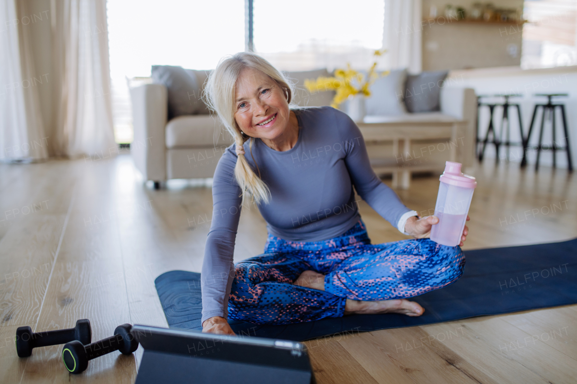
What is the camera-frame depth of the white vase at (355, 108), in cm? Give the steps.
Opposite edges: (357, 94), (357, 122)
Actual size across the line of sight ≈ 17.4 cm
Size in the image = 122 - 94 = 28 px
Focal length ≈ 450 px
Depth = focal length * actual size / size in the image = 450 * 17.4 / 28 = 279.6 cm
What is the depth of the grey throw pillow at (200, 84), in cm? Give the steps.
Opposite edges: (198, 70), (197, 114)
Actual size across the line of sight ≈ 32.3 cm
Size in the image = sqrt((198 - 197)^2 + (114 - 70)^2) = 44 px
Depth = focal length * actual size / size in the image = 450 * 32.3 / 44 = 330.3 cm
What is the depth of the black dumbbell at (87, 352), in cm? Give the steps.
Opposite edges: (63, 361), (132, 335)
Actual size across the line of sight ≈ 15.8 cm
Size in the image = sqrt((132 - 63)^2 + (361 - 335)^2) = 74 px
Depth = focal length * actual size / size in the image = 450 * 15.8 / 74 = 96.1 cm
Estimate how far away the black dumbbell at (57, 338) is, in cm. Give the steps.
Opposite edges: (16, 342), (91, 333)
Actual size across the line of sight ≈ 16.9 cm
Size in the image = sqrt((91 - 16)^2 + (342 - 333)^2) = 76 px
Depth = focal length * actual size / size in the image = 450 * 16.9 / 76 = 100.1 cm
